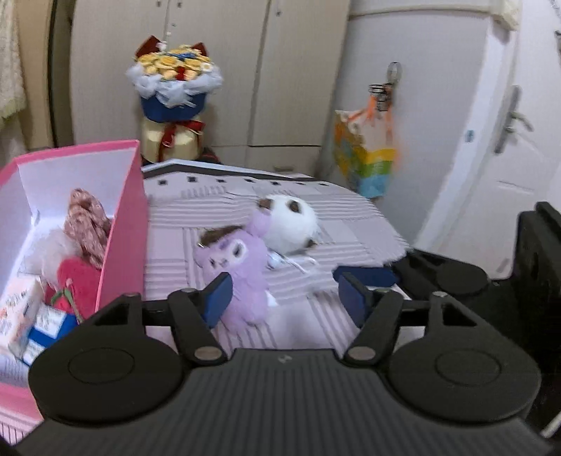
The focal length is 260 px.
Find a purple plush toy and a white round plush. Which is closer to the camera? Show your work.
Purple plush toy: at (236, 250), depth ≈ 24.8 cm
White round plush: at (291, 232), depth ≈ 28.9 cm
Comparison: 24.8 < 28.9
Closer to the camera: purple plush toy
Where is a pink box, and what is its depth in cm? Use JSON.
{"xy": [115, 159], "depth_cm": 27.0}
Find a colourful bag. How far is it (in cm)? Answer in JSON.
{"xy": [365, 151], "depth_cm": 70.7}
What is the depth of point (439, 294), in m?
0.09
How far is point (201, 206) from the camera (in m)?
0.38
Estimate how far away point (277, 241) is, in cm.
29.7
